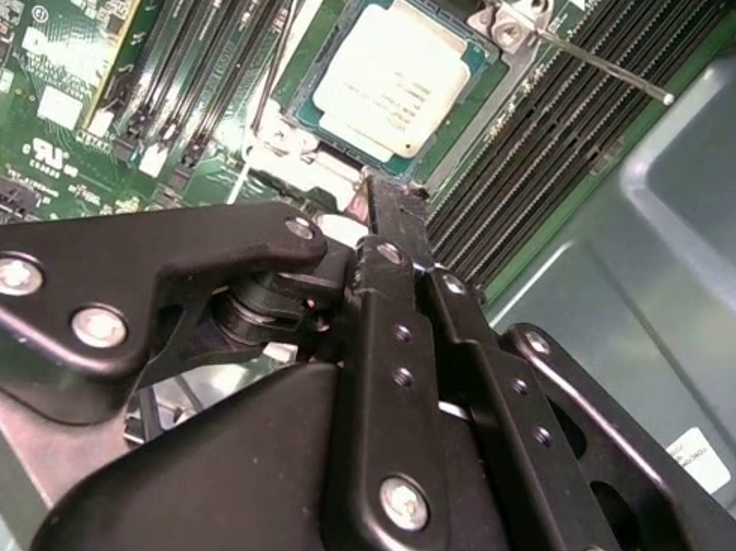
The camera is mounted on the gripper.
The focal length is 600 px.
Depth of the cpu near <394, 80> from the viewer?
=> It's 195 millimetres away.
In this photo, does the thin metal locking lever near <607, 66> lie less than 110 millimetres from the point the shot was taken from? Reply YES or NO.
=> NO
When you look at this picture and think about how far things are from the camera, which would you say is nearer, the spot at pixel <92, 277> or the spot at pixel <654, 161>?
=> It looks like the spot at pixel <92, 277> is nearer.
As seen in the photo, which lies farther from the camera: the spot at pixel <367, 460> or the spot at pixel <636, 197>?
=> The farther one is the spot at pixel <636, 197>.
Quick one: the spot at pixel <92, 370> or the spot at pixel <214, 108>, which is farther out from the camera?
=> Looks like the spot at pixel <214, 108>.
What's the depth of the spot at pixel <488, 263> in this frame?
=> About 243 millimetres from the camera.
